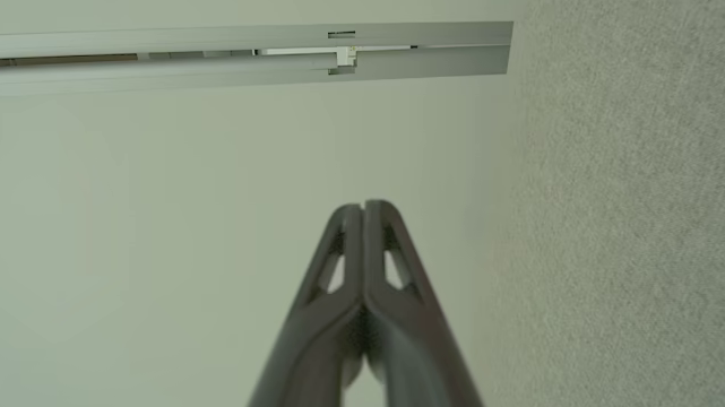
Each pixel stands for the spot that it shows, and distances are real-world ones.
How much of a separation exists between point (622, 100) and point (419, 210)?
2.139 feet

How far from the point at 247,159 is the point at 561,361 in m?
0.60

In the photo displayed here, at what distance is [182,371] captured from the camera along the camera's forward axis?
1.09 metres

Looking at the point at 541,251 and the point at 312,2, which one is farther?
the point at 312,2

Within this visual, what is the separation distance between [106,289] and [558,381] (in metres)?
0.84

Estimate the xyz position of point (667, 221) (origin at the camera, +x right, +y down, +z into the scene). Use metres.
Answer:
(0.115, 0.006, 0.214)

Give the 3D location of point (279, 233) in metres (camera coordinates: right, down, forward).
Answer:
(-0.133, 0.047, 0.902)

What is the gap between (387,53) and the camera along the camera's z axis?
0.73 meters

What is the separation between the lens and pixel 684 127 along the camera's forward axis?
0.20 metres

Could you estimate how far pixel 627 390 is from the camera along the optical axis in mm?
251

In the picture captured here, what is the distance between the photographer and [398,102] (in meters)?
0.78

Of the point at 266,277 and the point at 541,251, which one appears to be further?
the point at 266,277

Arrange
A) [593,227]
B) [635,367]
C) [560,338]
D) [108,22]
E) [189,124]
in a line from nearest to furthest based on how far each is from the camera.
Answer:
[635,367], [593,227], [560,338], [108,22], [189,124]

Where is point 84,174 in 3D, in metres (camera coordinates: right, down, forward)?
(-0.415, -0.043, 0.819)

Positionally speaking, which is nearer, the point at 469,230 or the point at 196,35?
the point at 196,35

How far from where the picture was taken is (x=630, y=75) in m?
0.23

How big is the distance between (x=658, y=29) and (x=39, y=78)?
753 millimetres

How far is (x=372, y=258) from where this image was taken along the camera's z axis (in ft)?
0.30

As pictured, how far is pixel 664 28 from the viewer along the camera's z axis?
0.21 metres

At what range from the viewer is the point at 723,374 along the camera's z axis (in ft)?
0.63

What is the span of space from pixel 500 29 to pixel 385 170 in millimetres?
259

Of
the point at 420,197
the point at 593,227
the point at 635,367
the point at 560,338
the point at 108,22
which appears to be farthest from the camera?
the point at 420,197

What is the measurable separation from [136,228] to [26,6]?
1.194 feet
